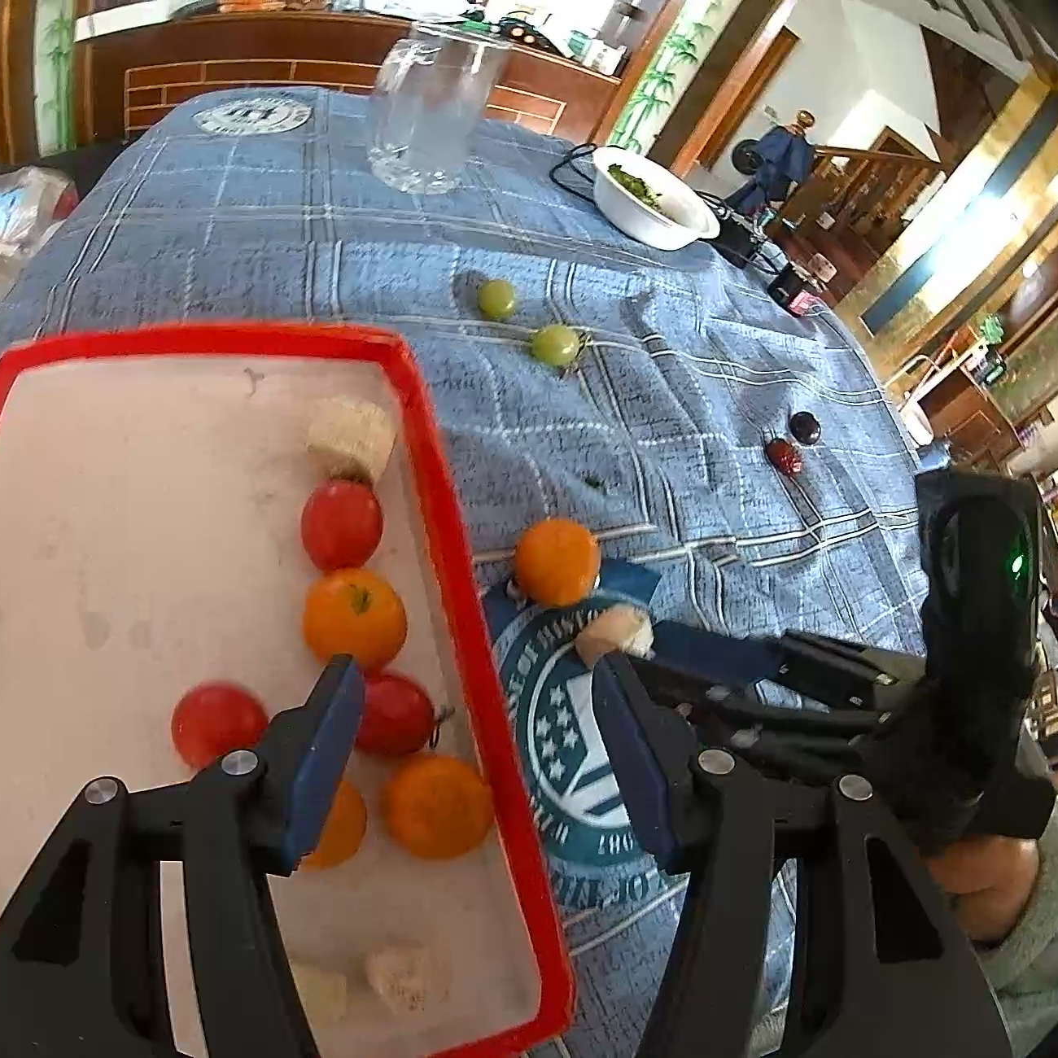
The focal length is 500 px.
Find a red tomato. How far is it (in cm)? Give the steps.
Location: (341, 523)
Edge pixels: (301, 530), (382, 518)
Apparent size = √((382 - 301)² + (530 - 518)²) = 82 px
Real size ≈ 2.9 cm
Distance = focal length × real size / apparent size = 500 × 2.9 / 82 = 17.7 cm
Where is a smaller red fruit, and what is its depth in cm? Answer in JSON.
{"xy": [400, 710], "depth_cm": 15.1}
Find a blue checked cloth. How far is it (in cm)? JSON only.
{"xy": [644, 446], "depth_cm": 28.3}
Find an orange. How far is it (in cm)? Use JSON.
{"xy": [436, 806], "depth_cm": 13.7}
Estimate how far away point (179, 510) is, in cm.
17.4
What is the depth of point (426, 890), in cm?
14.3
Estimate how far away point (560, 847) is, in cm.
16.6
